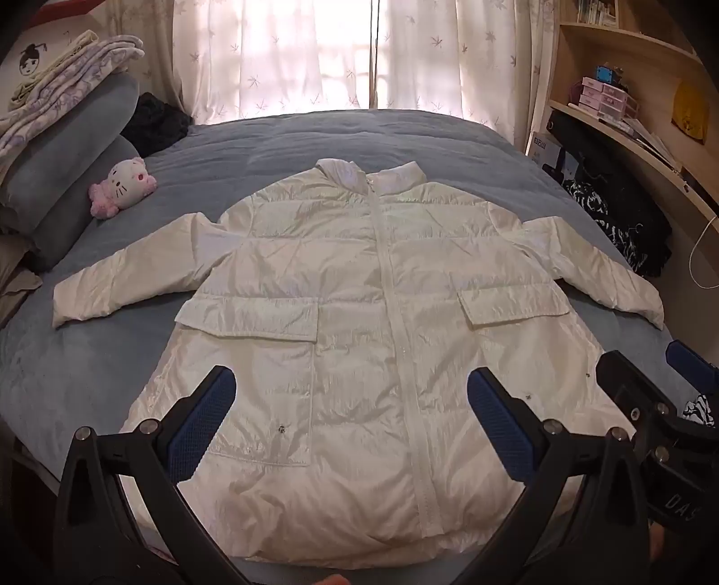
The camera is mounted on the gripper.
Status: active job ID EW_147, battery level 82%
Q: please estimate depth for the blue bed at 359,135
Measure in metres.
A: about 1.042 metres
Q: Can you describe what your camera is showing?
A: A white padded jacket is spread out on a bed with a grey-blue cover, in front of a curtained window, with black gripper jaws in the foreground.
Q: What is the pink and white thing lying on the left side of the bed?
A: A plush toy.
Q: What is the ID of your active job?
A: The active job ID is EW_147.
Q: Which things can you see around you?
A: I can see a white jacket, a bed, pillows, folded blankets, a plush toy, curtains, wooden shelves, a dark bag and black gripper jaws.
